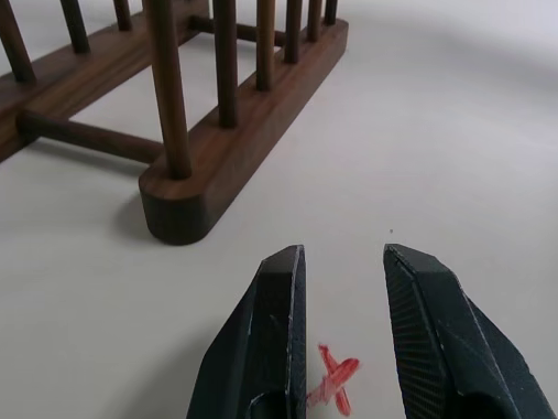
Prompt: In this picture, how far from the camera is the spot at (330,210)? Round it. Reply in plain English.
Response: 0.16 m, roughly.

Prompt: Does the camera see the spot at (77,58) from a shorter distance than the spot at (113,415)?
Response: No

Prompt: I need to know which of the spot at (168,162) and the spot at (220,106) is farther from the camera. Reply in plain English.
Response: My answer is the spot at (220,106).

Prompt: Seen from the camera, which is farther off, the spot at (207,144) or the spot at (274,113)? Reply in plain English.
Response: the spot at (274,113)

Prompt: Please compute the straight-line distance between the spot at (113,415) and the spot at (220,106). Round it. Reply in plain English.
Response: Just about 0.11 m.

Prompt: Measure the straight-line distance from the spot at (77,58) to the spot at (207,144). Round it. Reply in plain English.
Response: That's roughly 0.11 m.

